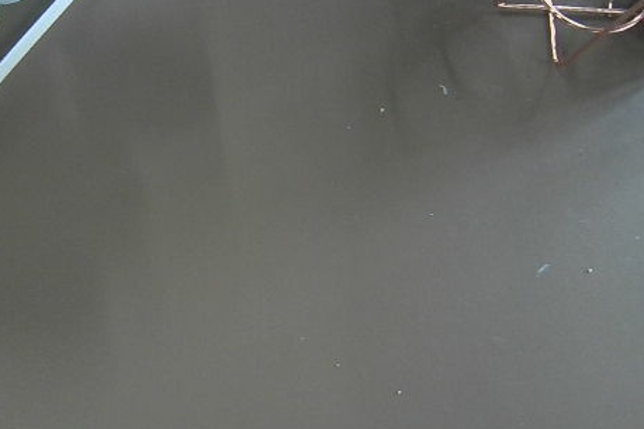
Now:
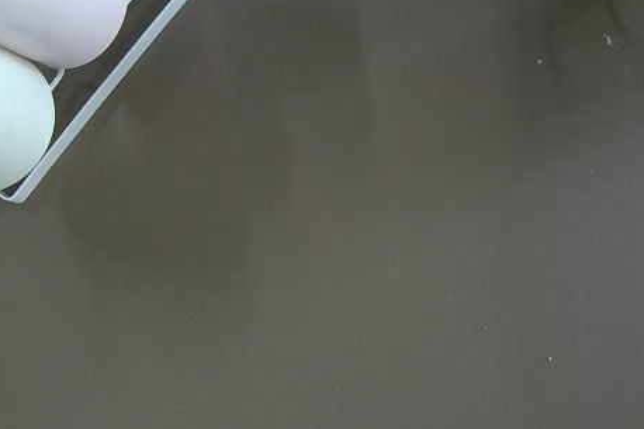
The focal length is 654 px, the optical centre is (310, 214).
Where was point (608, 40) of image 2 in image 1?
[444, 90]
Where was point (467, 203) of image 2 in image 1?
[317, 245]
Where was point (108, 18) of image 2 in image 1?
out of view
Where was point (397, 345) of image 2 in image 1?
[251, 387]
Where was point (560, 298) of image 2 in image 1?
[404, 334]
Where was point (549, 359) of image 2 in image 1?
[395, 392]
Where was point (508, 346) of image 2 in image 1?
[357, 382]
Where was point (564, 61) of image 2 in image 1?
[405, 109]
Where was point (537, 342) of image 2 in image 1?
[384, 377]
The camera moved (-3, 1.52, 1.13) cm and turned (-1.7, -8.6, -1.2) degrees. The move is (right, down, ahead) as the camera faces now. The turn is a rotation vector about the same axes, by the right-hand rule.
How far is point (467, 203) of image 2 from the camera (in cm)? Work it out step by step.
In image 1: (317, 245)
Lens distortion: small
Without the rotation = (317, 245) rotated by (1.7, 8.6, 1.2) degrees = (416, 227)
Shift in x = 416 − 467 = -51 px
Pixels from centre = 416 − 310 = 106 px
Depth = (focal length × move right − pixels from centre × move ahead) ÷ shift = (654 × (-3) − 106 × 1.13) ÷ (-51) = (-1962 − 119.78) ÷ (-51) = -2081.78 ÷ (-51) = 40.8 cm
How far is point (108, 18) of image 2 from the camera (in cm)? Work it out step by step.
In image 1: out of view, so can't triangulate
Depth by eye ≈ 32.0 cm
